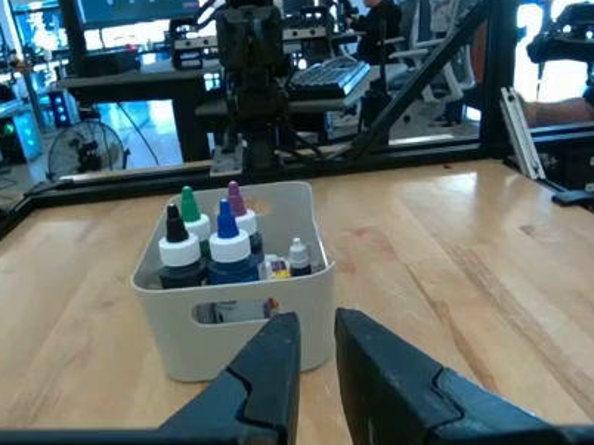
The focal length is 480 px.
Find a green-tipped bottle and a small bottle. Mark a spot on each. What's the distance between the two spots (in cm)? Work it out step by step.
Green-tipped bottle: pixel (197, 219), depth ≈ 34.8 cm
Small bottle: pixel (183, 271), depth ≈ 32.0 cm
Difference across the image ≈ 3.6 cm
Depth difference = 34.8 − 32.0 = 2.8 cm
Distance = √(difference across the image² + depth difference²) = √(3.6² + 2.8²) = 4.6 cm
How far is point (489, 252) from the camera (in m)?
0.473
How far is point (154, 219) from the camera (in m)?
0.659
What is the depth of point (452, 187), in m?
0.650
